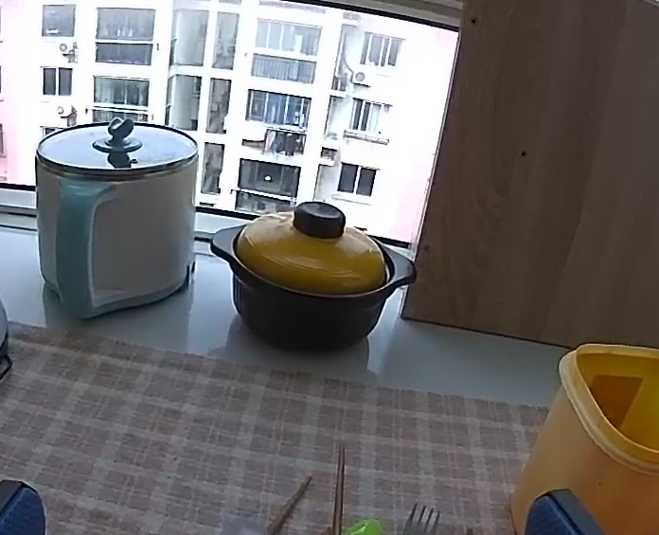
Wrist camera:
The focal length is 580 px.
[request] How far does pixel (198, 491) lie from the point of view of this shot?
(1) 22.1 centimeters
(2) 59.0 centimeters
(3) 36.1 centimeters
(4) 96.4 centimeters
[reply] 3
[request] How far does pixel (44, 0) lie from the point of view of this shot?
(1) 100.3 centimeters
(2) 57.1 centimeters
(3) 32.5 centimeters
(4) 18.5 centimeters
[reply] 2
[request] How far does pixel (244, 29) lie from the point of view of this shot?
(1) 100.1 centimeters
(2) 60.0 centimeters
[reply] 2
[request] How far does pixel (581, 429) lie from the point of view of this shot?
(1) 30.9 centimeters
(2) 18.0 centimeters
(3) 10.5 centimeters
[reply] 1
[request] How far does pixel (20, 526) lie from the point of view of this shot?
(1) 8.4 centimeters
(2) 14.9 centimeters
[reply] 1
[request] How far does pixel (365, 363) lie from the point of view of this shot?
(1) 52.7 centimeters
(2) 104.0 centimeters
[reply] 1
